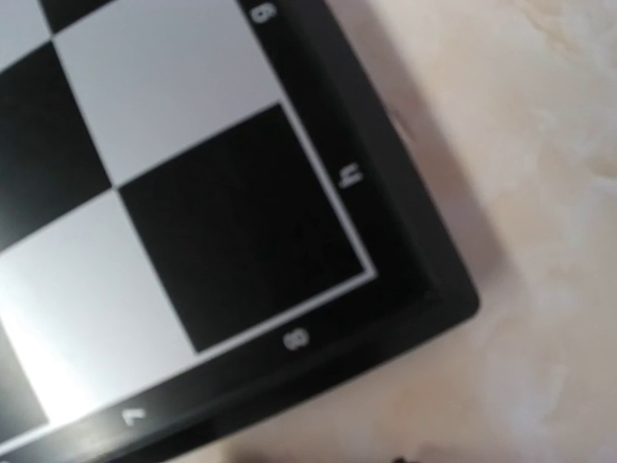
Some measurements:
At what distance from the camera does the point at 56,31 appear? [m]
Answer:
About 0.081 m.
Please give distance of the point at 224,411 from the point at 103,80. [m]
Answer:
It comes to 0.061 m.
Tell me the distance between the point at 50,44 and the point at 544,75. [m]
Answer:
It comes to 0.098 m.
